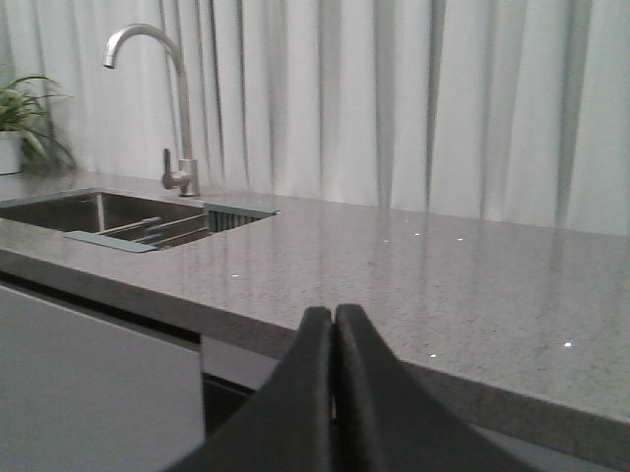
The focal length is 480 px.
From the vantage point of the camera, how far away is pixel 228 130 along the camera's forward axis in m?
1.320

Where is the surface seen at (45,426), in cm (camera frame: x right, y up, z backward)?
(-43.1, -35.1, -82.0)

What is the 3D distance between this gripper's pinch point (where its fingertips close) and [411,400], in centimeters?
4.8

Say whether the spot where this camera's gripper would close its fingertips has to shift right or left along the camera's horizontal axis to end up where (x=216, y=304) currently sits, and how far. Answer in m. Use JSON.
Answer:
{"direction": "left", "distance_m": 0.105}

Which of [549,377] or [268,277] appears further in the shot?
[268,277]

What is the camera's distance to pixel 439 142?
0.986m

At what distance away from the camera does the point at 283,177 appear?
127.7cm

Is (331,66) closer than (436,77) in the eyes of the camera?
No

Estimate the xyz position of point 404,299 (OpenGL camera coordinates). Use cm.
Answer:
(12.4, -10.4, -60.6)

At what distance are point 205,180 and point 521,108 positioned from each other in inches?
33.45

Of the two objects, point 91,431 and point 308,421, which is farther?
point 91,431

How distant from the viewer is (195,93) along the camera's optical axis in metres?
1.350

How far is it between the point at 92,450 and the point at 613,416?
2.361ft

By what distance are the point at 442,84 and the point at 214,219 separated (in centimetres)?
58.4

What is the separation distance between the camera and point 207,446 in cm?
6.5

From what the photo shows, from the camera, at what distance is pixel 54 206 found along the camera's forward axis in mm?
1227

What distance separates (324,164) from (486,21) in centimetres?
47.9

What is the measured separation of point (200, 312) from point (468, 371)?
1.004ft

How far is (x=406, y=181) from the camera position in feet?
3.416

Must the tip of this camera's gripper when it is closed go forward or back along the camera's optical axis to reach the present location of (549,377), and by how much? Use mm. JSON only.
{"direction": "forward", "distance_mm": 322}

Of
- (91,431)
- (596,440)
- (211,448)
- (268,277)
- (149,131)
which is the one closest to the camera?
(211,448)

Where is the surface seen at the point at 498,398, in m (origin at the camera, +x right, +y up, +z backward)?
(0.169, -0.160, -0.429)

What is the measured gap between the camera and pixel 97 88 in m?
1.533

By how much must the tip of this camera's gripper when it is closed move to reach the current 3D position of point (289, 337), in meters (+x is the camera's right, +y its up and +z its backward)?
(-0.016, -0.102, -0.408)

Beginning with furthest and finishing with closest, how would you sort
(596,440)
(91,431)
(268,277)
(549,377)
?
1. (91,431)
2. (268,277)
3. (549,377)
4. (596,440)

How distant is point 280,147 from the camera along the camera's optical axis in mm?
1266

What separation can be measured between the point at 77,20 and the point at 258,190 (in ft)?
2.700
